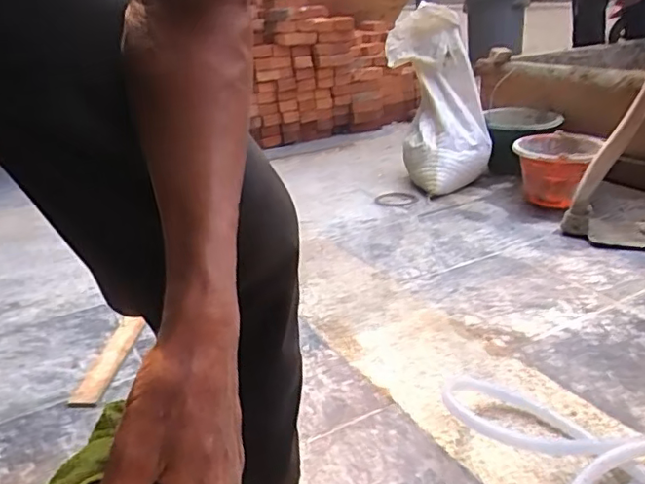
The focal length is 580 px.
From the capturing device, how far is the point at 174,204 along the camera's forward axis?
336 millimetres

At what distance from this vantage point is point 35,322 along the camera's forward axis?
1170mm

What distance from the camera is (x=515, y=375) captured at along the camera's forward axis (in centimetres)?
92.1

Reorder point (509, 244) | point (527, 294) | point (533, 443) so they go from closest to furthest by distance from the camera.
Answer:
point (533, 443) < point (527, 294) < point (509, 244)

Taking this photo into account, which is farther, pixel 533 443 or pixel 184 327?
pixel 533 443

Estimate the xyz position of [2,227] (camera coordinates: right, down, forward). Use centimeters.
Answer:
(-93.0, -4.3, 169.2)

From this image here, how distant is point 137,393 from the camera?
0.294 m

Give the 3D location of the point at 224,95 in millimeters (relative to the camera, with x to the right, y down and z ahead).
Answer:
(-58, -87, 346)

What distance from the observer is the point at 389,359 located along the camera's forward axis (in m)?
1.040

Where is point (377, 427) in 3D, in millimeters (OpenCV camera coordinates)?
(80, 268, 844)

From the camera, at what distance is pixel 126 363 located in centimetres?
102.9

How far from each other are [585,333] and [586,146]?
0.795 m

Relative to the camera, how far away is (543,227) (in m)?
1.480

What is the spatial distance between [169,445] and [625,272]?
3.979 ft

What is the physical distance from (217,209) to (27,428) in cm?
74.5

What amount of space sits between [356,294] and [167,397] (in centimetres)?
86.1

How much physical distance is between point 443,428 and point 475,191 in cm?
105.9

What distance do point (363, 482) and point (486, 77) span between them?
1.613m

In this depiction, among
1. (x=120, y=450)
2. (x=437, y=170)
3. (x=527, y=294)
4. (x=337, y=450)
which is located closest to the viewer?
(x=120, y=450)

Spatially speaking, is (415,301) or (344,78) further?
(344,78)

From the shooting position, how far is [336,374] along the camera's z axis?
0.942m

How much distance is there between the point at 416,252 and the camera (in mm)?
1355

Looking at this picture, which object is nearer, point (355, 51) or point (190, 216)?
point (190, 216)
